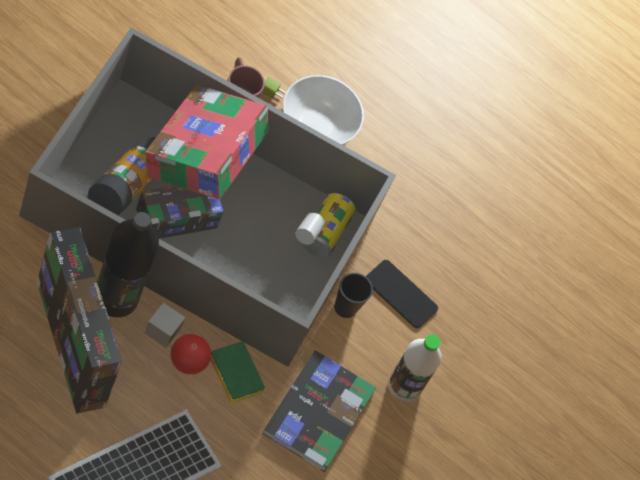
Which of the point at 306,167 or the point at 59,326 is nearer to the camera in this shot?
the point at 59,326

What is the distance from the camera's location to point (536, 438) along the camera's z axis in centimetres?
432.3

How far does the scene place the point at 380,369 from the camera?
14.159 feet

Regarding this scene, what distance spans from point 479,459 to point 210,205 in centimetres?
71.9

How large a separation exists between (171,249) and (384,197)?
0.492 metres

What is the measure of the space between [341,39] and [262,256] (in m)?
0.571

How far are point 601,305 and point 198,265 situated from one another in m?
0.888

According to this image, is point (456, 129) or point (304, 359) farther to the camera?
point (456, 129)

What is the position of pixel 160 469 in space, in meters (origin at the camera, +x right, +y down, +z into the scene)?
(-0.295, 0.425, 4.090)

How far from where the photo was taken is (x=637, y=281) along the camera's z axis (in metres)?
4.556

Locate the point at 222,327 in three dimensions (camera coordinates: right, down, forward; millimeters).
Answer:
(-188, 169, 4267)

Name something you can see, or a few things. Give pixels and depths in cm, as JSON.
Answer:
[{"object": "bottle", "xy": [123, 180], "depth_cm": 421.2}, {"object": "box", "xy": [78, 320], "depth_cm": 398.6}]

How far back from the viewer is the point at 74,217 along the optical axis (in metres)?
4.200

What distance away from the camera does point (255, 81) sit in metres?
4.515

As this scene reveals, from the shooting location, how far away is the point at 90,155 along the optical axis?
4.391 meters

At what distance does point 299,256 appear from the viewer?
14.409 feet

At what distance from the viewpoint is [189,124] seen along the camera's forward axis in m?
4.278

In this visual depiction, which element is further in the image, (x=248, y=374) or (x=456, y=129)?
(x=456, y=129)
